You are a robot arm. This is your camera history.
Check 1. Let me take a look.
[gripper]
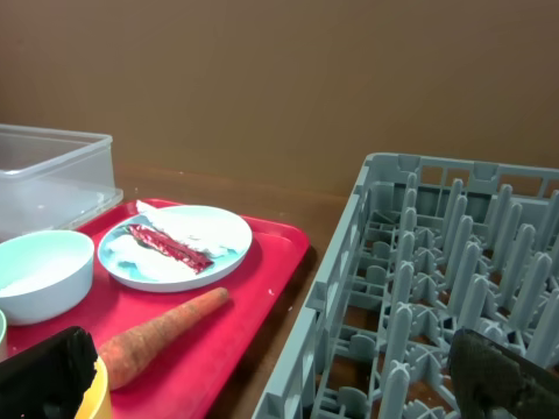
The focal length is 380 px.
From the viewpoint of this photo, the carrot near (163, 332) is 31.5 cm away.
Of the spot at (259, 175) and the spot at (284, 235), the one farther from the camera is the spot at (259, 175).
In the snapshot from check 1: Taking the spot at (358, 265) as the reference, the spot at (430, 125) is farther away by 11.0 cm.
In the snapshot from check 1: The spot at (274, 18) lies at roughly 56.4 cm from the camera.
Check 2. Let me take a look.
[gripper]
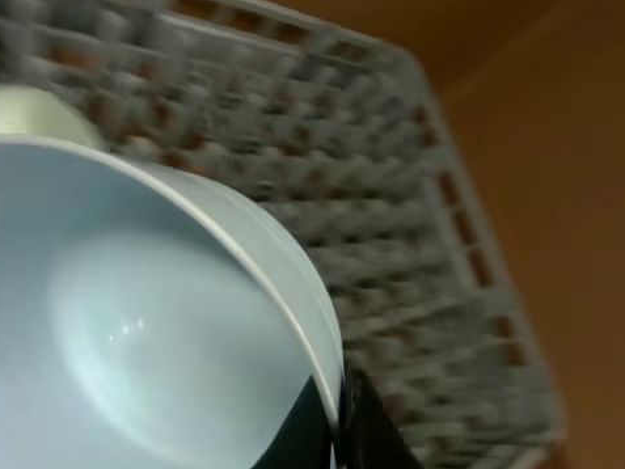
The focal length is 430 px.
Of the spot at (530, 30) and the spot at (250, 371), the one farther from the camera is the spot at (530, 30).
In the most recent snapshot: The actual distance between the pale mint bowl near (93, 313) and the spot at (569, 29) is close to 67.9 cm.
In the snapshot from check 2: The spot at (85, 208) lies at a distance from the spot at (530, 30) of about 68.0 cm.
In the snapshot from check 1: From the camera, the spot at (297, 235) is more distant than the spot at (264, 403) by 31.7 cm.
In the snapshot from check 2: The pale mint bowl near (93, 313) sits 13.7 cm from the camera.
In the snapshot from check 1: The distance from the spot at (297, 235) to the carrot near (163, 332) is 22.8 cm.
